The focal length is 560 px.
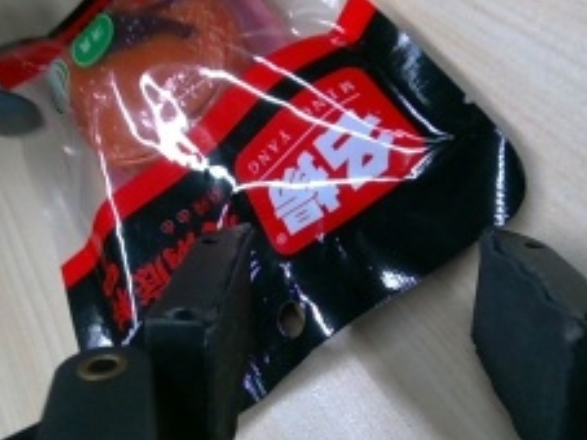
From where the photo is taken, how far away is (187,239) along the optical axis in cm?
13.9

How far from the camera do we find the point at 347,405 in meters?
0.123

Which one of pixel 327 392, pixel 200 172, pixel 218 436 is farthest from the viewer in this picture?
pixel 200 172

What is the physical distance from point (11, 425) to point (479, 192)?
156 millimetres

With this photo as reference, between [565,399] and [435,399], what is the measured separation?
1.93 inches

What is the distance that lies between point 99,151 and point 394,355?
10.0cm

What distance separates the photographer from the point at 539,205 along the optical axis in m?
0.115

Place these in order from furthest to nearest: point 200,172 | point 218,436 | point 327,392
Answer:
point 200,172 > point 327,392 > point 218,436

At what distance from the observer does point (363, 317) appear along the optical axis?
0.127 meters

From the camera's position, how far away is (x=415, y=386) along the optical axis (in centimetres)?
11.6

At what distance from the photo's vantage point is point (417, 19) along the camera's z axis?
144mm

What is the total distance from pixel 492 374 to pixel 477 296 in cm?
1.3

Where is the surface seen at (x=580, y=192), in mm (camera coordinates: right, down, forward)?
(58, -5, 111)

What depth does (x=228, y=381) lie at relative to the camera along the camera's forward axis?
83 mm

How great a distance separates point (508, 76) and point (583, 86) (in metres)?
0.016

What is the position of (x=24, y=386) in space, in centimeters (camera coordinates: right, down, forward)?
(-8.5, 5.3, 17.8)

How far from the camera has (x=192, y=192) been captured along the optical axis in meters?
0.147

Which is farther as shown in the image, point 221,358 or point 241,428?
point 241,428

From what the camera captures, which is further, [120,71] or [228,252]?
[120,71]

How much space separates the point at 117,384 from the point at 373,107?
9.0 centimetres

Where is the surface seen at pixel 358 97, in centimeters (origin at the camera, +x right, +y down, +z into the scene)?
(1.6, -2.9, 13.4)

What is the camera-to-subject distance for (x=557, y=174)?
0.376ft

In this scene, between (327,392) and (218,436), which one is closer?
(218,436)
